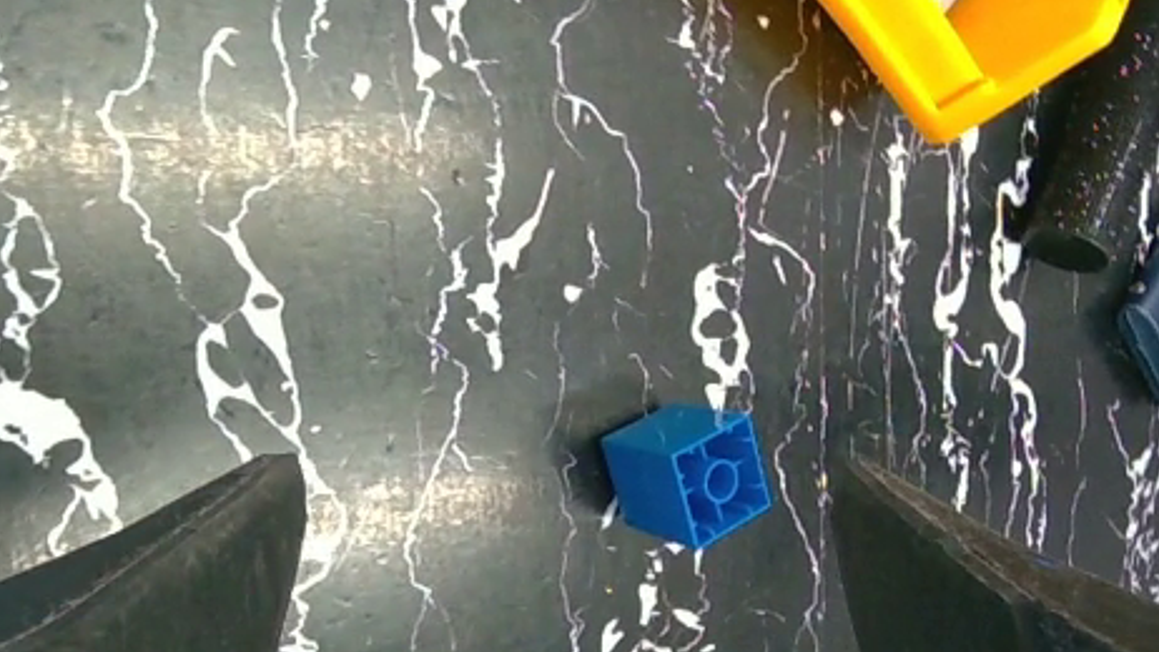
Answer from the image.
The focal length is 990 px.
Operator: If this image had been mistakenly mirrored left-to-right, on which side of the smooth plastic blue block at pixel <683, 467> would the microphone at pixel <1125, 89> appear, left or right?
Robot: left
Operator: In which direction, rightward or leftward from the camera, would a sideways sweep of the microphone bring it into contact with the smooth plastic blue block at pixel <683, 467>?
Robot: leftward
Operator: Would cropping away the left half of this picture keep the part of the glossy yellow bin at pixel <1044, 3> in view?
Robot: yes
Operator: Compared with the microphone, does the smooth plastic blue block at pixel <683, 467> have more room between it and the photo's bottom edge?
Robot: no
